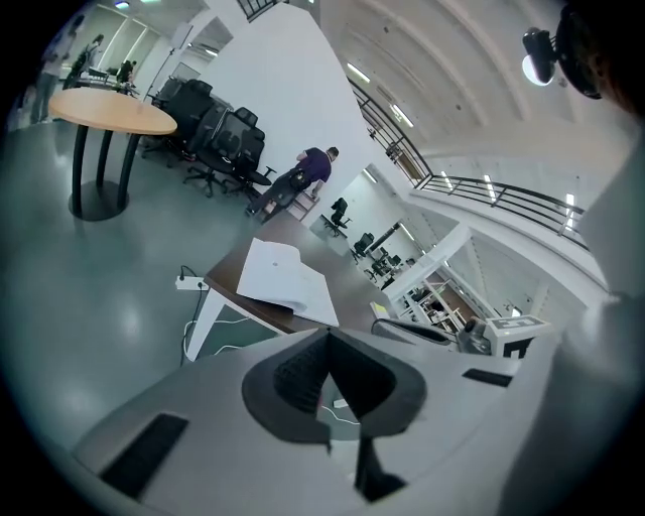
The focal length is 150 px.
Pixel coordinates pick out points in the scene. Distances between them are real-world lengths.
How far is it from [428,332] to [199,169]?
278.4 cm

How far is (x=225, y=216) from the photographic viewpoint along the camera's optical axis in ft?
5.505

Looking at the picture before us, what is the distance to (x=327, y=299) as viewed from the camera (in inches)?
23.52

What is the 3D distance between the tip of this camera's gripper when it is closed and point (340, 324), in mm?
485

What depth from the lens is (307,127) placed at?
2170 mm

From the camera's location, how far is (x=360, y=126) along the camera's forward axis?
2223mm

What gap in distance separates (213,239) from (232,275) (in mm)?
1324

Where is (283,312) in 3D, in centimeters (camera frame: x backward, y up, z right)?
(-40.2, -16.0, -11.7)

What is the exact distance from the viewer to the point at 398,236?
19.737ft

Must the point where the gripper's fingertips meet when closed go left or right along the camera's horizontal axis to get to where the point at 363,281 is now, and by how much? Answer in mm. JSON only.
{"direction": "right", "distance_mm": 276}

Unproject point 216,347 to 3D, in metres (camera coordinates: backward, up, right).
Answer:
(-0.757, -0.582, -0.694)

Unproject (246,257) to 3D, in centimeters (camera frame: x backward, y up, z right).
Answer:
(-44.0, -0.6, -24.5)

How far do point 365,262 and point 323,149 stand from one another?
14.805 ft

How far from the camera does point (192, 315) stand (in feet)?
2.528

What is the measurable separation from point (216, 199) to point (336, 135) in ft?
7.251

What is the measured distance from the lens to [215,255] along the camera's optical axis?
122.1 centimetres

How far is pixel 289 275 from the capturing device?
1.515 feet

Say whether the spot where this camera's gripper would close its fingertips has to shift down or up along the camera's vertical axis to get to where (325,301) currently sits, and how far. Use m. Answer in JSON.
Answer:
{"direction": "down", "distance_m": 0.126}

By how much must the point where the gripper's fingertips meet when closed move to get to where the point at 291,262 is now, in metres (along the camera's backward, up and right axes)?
(-0.412, 0.029, -0.126)

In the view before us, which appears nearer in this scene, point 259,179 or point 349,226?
point 259,179

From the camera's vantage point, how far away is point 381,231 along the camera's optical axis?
19.697ft

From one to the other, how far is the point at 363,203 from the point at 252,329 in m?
5.438

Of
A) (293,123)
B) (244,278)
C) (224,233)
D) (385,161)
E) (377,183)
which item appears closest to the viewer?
(244,278)

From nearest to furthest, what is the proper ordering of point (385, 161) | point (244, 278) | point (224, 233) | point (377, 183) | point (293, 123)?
point (244, 278), point (224, 233), point (293, 123), point (385, 161), point (377, 183)

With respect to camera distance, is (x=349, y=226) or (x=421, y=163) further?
(x=349, y=226)

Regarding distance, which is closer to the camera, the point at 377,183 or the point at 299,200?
the point at 299,200

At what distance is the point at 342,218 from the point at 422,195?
2.878 metres
